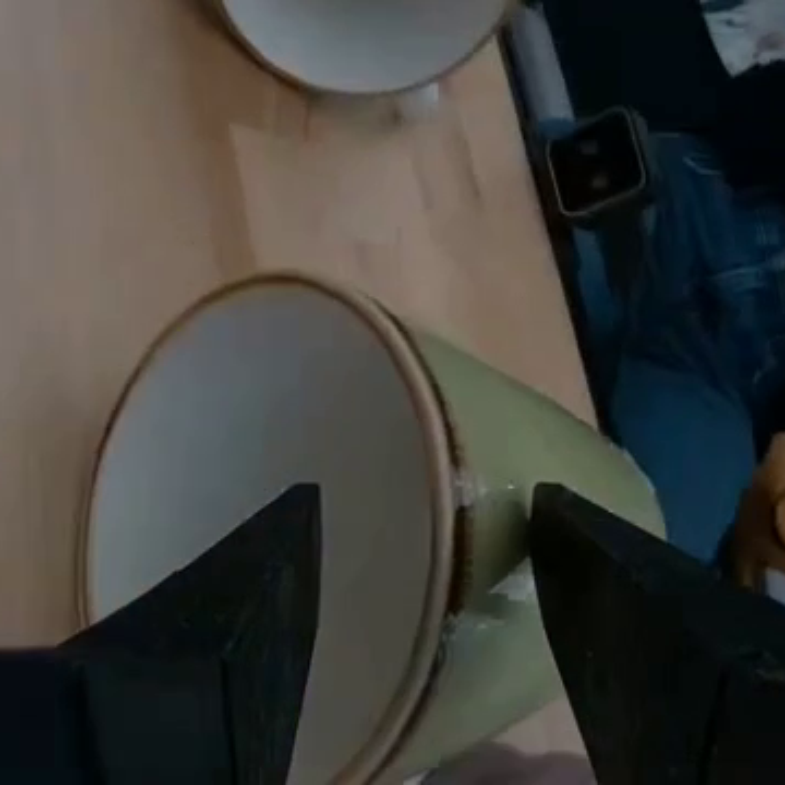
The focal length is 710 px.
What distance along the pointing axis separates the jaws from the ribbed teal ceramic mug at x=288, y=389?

About 0.020 metres.

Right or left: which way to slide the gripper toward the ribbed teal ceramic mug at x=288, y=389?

Left.

